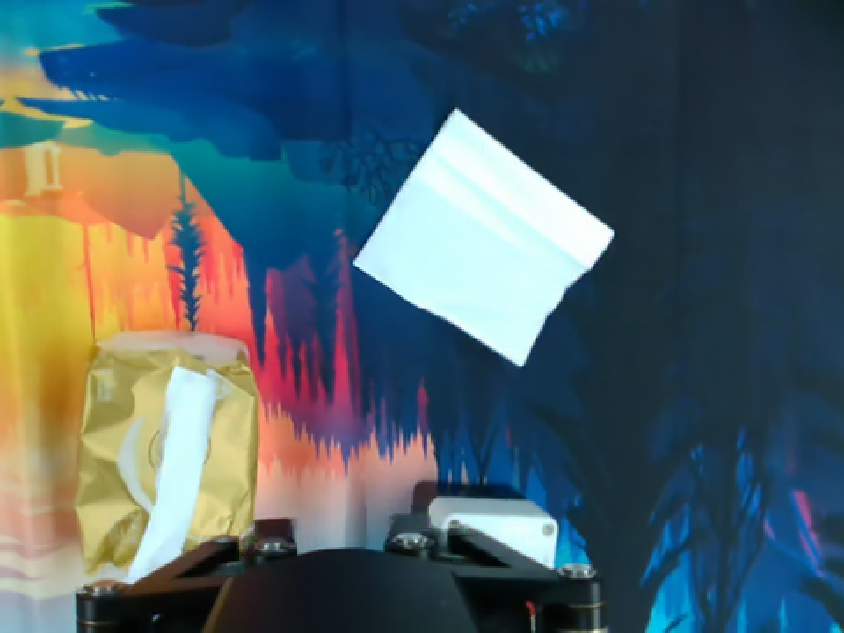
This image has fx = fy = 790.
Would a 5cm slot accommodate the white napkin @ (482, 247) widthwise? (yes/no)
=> no
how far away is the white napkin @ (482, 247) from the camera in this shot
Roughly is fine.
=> 20in
